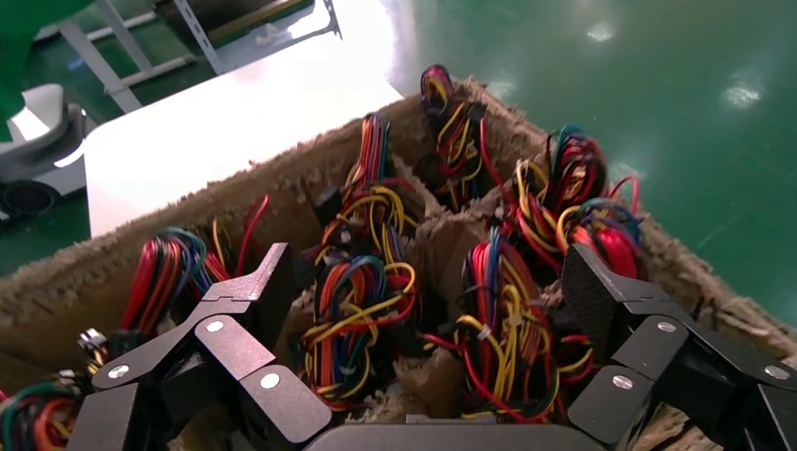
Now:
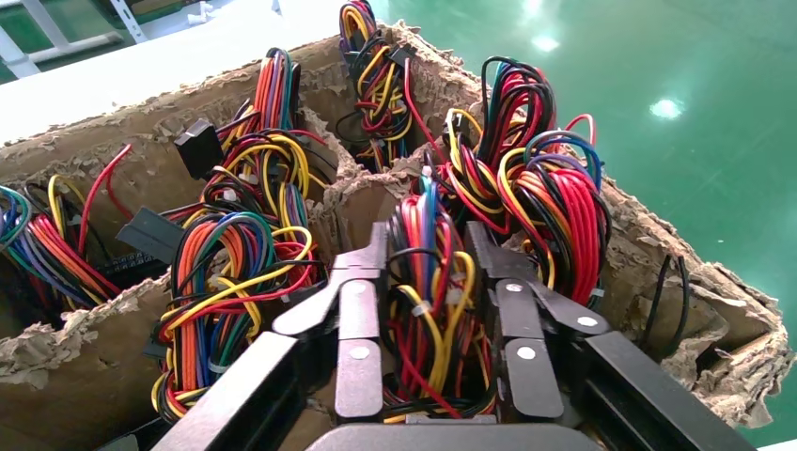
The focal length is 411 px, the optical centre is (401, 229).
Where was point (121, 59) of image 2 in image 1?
[211, 92]
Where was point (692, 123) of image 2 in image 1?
[765, 116]
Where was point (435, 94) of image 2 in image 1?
[503, 142]
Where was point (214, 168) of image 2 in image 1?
[335, 217]
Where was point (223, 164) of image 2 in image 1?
[340, 212]
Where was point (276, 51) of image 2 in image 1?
[373, 117]
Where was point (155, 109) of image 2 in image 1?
[281, 165]
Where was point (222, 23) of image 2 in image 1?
[291, 50]
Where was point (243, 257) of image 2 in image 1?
[365, 289]
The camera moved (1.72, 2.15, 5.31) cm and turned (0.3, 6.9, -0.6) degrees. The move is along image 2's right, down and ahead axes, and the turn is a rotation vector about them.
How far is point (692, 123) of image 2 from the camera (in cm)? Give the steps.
In image 1: (765, 116)
Lens distortion: small
Corrected for the turn = (765, 116) rotated by (-0.3, -6.9, 0.6) degrees = (685, 132)
Shift in y = 132 - 123 = 9 px, too small to triangulate
Depth by eye ≈ 155.2 cm
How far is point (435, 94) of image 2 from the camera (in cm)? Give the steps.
In image 1: (503, 142)
Lens distortion: small
Corrected for the turn = (503, 142) rotated by (-0.3, -6.9, 0.6) degrees = (453, 147)
Shift in y = 147 - 94 = 53 px
Pixels from centre = 147 - 229 = -82 px
Depth = (focal length · move down - pixels from centre · move ahead) / shift = (411 · 2.15 - (-82) · 5.31) / 53 = (883.65 - (-435.42)) / 53 = 1319.07 / 53 = 24.9 cm
